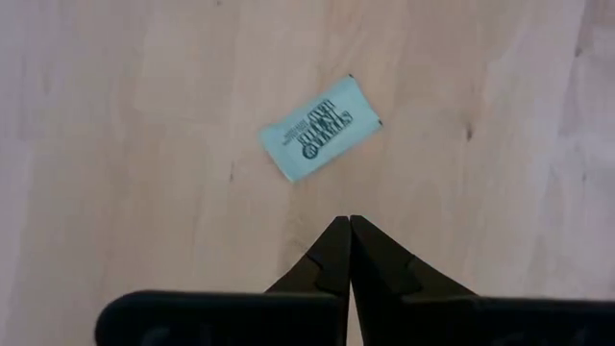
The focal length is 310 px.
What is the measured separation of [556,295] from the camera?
0.562 ft

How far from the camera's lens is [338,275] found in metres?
0.065

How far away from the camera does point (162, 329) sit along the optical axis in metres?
0.037

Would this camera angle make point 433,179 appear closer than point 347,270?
No

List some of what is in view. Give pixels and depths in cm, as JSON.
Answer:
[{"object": "bare wooden table", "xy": [116, 144], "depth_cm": 16.4}]

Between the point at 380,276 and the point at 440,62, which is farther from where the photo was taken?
the point at 440,62

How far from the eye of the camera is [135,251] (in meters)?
0.165

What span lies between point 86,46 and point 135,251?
11.2 centimetres

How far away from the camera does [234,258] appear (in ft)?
0.545

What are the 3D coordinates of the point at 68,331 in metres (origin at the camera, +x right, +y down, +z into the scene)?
(-0.129, 0.082, 0.164)

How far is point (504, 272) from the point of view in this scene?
0.170 metres

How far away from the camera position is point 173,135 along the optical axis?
0.540 feet

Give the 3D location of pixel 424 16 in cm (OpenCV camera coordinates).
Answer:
(6.2, -8.7, 16.7)

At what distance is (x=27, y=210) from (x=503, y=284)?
260 millimetres

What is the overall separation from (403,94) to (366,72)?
0.023 m

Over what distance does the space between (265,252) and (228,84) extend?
0.092 meters

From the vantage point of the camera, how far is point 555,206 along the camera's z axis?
0.171 meters
